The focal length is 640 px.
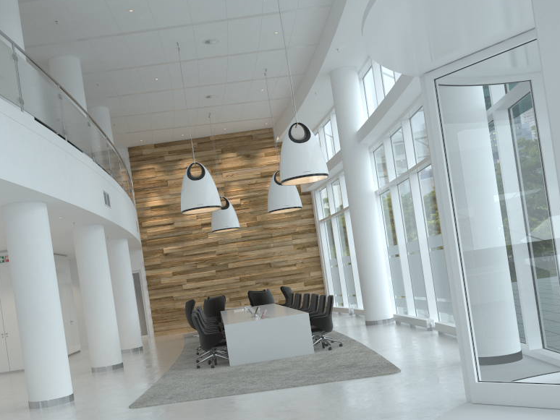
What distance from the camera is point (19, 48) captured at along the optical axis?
929 cm

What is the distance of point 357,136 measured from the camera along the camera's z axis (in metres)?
15.5

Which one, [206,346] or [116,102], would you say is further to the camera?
[116,102]

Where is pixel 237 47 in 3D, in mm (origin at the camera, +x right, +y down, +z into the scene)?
(-965, -3641, 14883)

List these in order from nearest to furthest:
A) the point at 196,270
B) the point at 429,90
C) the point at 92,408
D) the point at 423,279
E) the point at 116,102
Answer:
the point at 429,90
the point at 92,408
the point at 423,279
the point at 116,102
the point at 196,270

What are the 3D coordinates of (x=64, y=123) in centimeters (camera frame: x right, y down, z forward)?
(-366, -147, 1093)

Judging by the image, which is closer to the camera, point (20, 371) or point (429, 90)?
point (429, 90)

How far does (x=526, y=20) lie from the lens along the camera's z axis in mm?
5246

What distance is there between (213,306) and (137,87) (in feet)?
20.5

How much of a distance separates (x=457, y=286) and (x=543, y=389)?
116 cm

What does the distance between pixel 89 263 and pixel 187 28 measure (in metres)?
5.22

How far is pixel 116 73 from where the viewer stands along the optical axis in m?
15.3

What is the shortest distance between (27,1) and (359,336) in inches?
344

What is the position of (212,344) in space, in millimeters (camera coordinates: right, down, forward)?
(-1191, 2368, 11110)

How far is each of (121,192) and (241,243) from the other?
7.40 metres

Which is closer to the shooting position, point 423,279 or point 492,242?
point 492,242

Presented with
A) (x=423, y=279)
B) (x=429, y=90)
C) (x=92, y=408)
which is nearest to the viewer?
(x=429, y=90)

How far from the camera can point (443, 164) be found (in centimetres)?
610

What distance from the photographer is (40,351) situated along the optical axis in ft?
30.4

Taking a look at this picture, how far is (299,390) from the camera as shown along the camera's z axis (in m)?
7.79

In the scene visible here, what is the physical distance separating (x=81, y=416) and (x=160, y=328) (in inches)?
556

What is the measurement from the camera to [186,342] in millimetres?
17448

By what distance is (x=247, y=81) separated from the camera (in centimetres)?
1740
